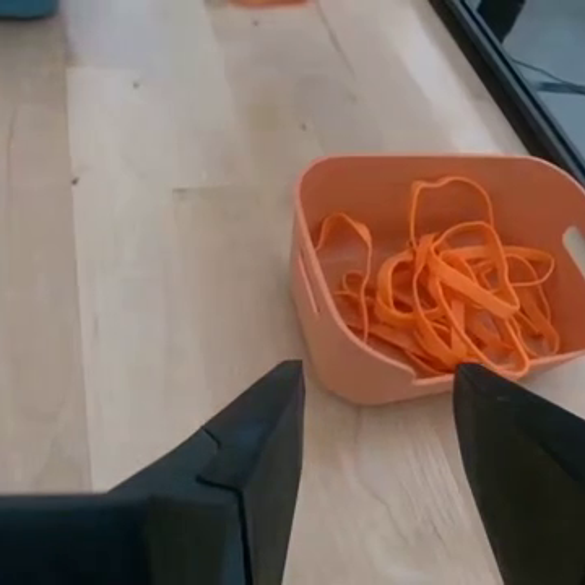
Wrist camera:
The orange basket at [550, 220] is positioned to the gripper's right.
Looking down the gripper's axis, the fingertips are behind the orange basket at [550, 220] by 17.8cm.
